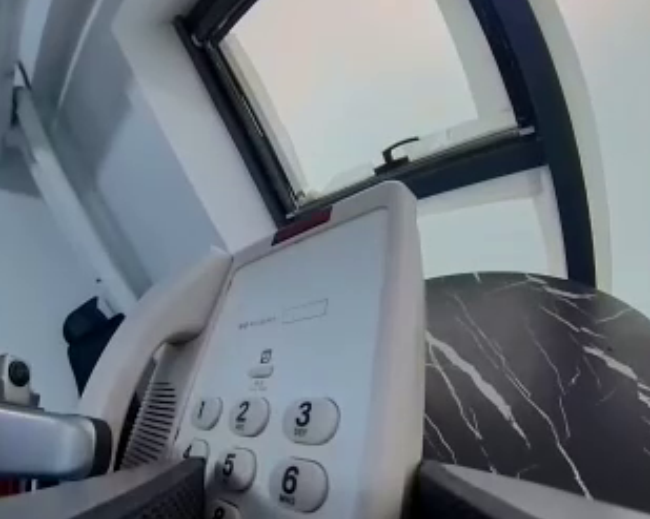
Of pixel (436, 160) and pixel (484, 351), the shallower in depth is pixel (484, 351).
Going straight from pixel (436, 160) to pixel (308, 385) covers 90.1 cm.
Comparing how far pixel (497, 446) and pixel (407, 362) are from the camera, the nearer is pixel (407, 362).
